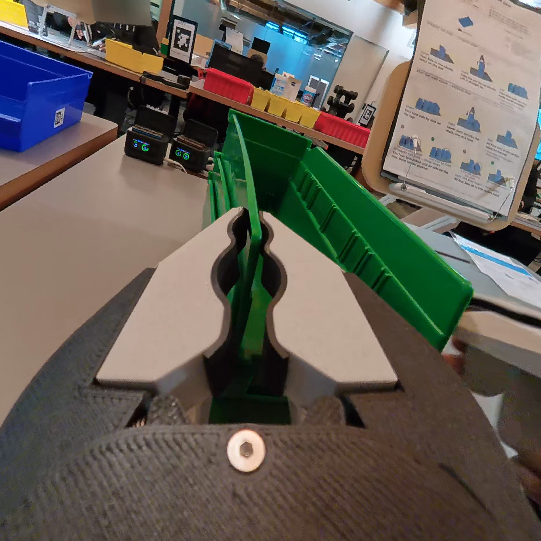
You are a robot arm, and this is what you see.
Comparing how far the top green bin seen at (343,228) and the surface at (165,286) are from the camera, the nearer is the surface at (165,286).
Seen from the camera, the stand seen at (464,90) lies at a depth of 56.5 cm.
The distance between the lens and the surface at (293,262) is 9.8 cm.
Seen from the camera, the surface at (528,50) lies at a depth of 61.2 cm.
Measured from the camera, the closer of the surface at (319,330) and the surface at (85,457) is the surface at (85,457).
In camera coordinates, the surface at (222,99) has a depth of 160.6 cm.
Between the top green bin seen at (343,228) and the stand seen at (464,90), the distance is 52.5 cm.
